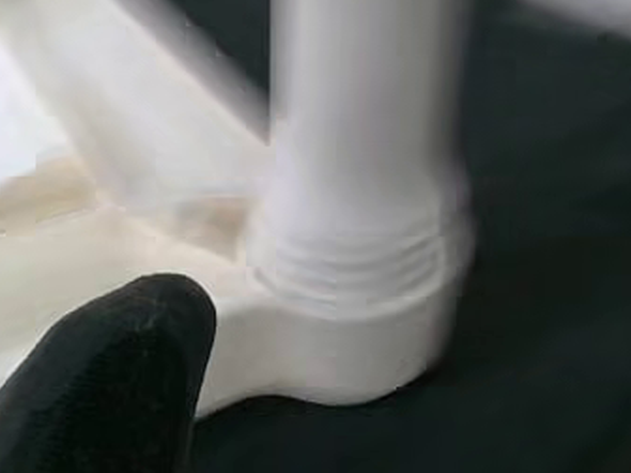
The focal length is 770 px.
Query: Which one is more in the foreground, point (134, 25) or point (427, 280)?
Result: point (427, 280)
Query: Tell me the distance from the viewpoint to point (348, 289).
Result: 18.0 cm
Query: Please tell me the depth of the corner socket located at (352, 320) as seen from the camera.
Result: 18.4 cm
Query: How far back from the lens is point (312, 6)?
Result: 15.1 cm
